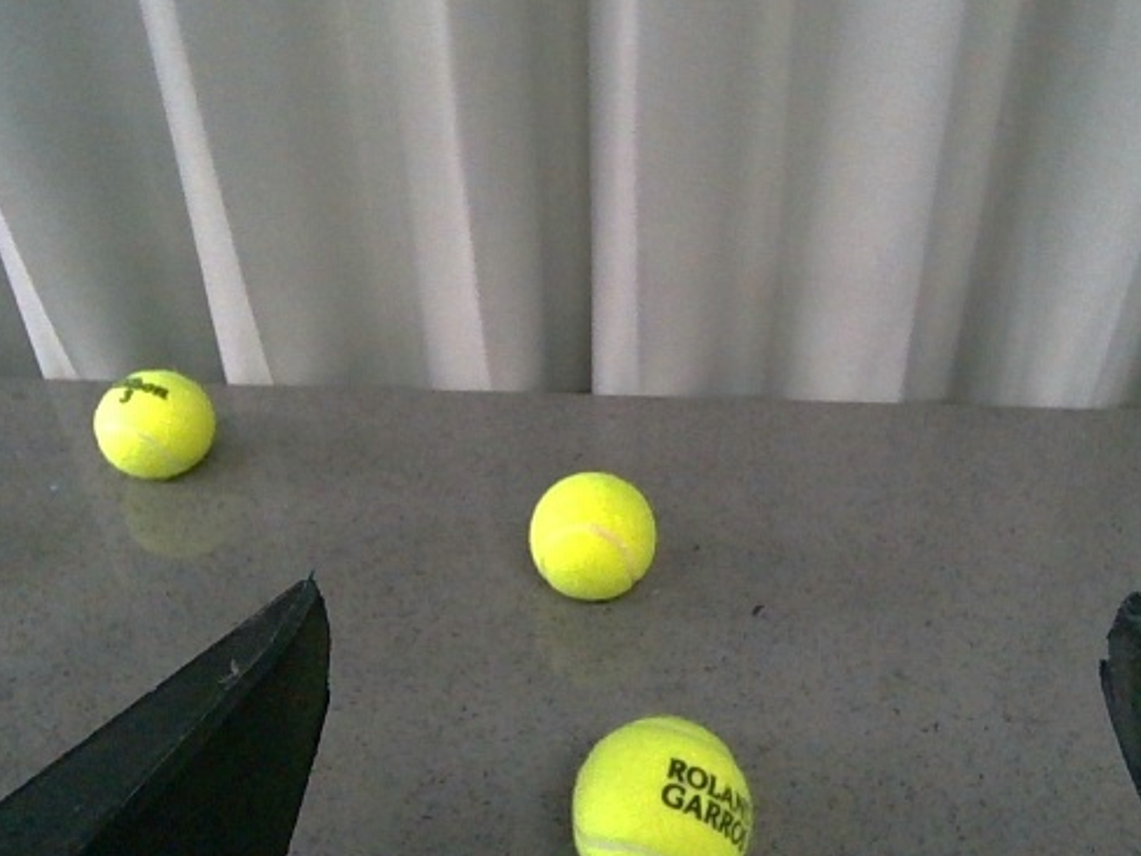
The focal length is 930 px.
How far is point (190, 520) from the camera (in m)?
0.565
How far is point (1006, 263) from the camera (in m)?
0.685
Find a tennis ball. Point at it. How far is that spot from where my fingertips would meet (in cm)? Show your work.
Where the fingertips would meet: pixel (698, 613), depth: about 10.0 cm
Tennis ball: pixel (662, 812), depth: about 32.4 cm
Forward = object depth - fingertip depth = 32.4 - 10.0 = 22.4 cm
Right of the fingertips: about 0.5 cm
Down from the fingertips: about 12.0 cm
Straight-line distance = sqrt(forward^2 + right^2 + down^2) = sqrt(22.4^2 + 0.5^2 + 12.0^2) = 25.4 cm
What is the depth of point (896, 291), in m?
0.656
